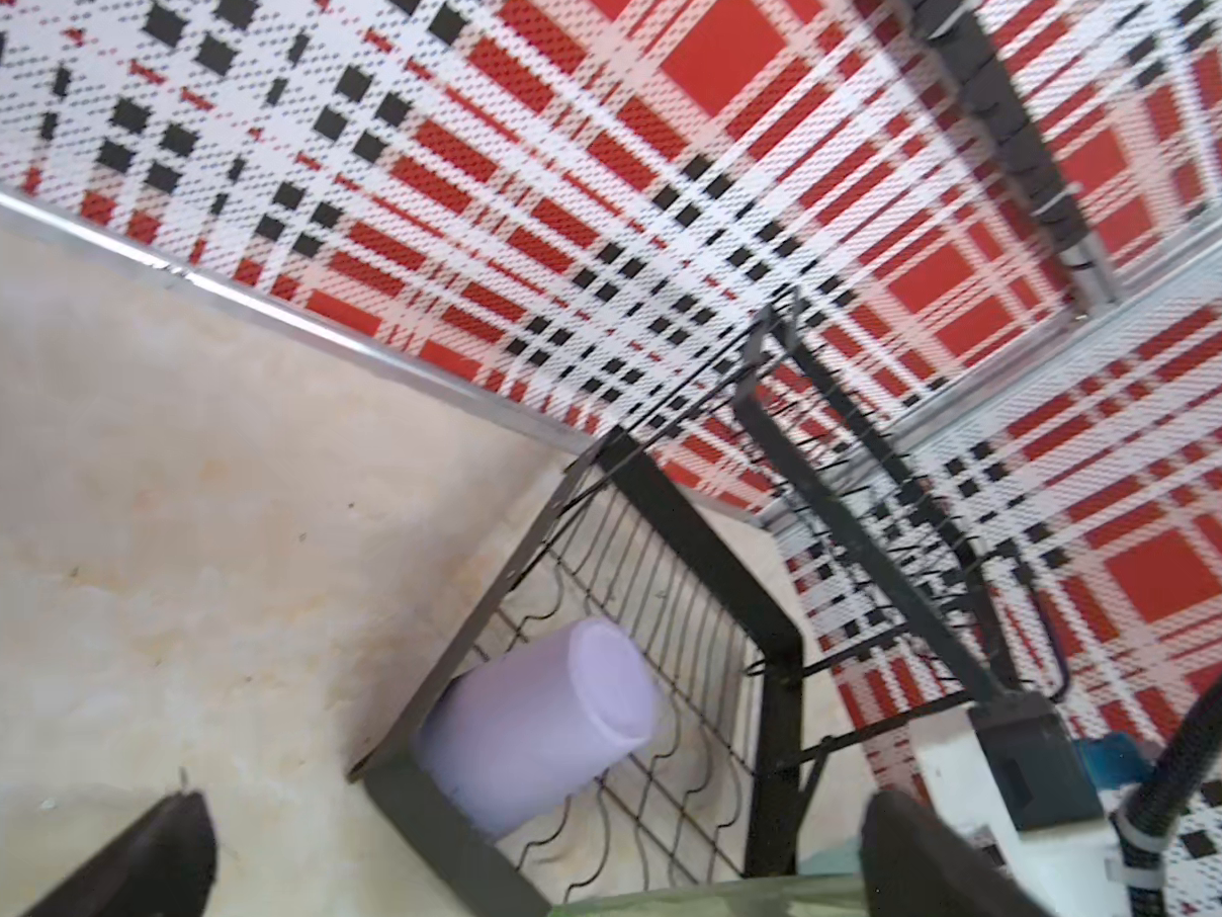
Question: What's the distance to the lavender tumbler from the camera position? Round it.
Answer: About 0.32 m.

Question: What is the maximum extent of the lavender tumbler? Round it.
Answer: About 0.12 m.

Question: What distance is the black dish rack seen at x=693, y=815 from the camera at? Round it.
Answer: About 0.53 m.

